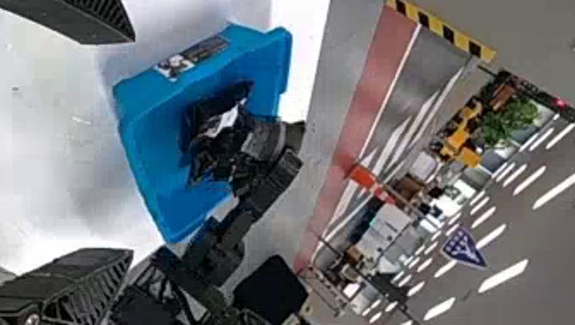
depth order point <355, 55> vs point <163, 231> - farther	point <355, 55>
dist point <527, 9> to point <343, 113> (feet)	5.6
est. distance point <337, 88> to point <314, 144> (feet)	2.2
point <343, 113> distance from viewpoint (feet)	11.6
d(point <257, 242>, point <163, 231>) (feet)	11.9
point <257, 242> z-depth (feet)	13.4
